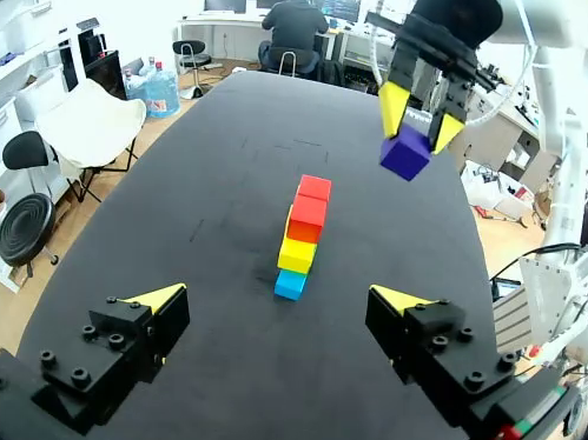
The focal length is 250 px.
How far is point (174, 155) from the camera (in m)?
0.439
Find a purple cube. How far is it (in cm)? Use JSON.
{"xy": [404, 152], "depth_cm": 16.0}
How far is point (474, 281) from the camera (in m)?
0.301
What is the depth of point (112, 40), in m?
1.384
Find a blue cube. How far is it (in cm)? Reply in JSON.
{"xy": [290, 284], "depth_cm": 26.4}
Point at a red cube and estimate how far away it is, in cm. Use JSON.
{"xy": [308, 211], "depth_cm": 22.2}
